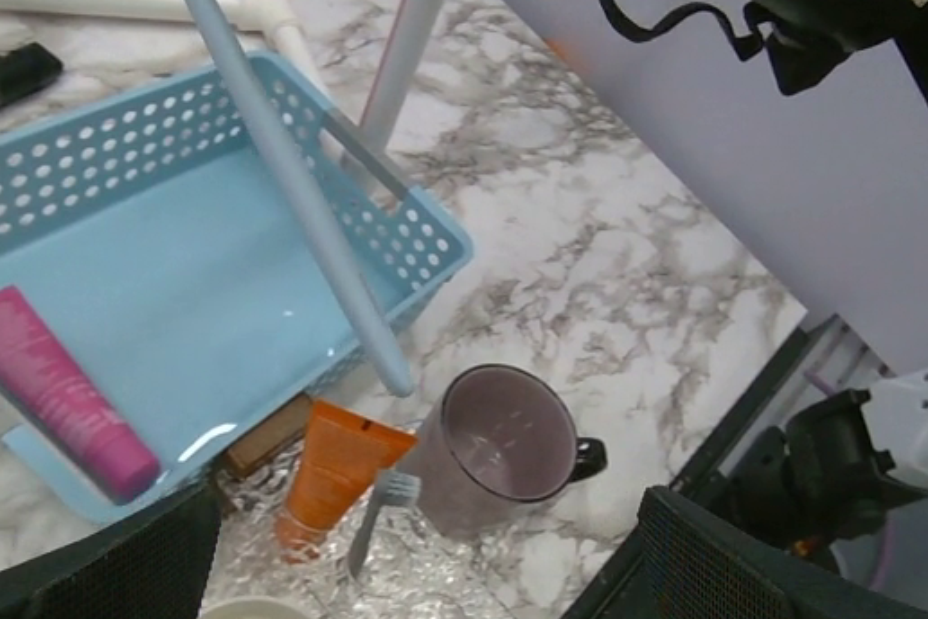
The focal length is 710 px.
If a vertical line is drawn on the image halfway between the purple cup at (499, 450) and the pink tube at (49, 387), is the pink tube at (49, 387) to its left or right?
Left.
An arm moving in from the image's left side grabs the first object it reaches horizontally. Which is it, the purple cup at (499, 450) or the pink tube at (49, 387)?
The pink tube.
